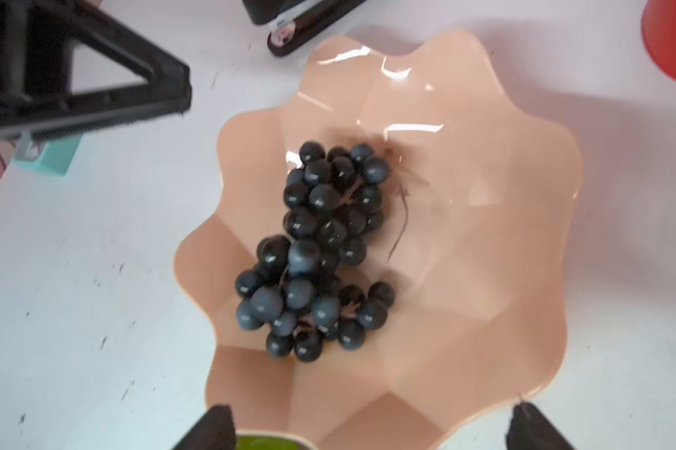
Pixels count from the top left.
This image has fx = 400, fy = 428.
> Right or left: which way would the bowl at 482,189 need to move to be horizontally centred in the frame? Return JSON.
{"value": "left"}
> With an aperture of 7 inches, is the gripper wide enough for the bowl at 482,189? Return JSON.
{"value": false}
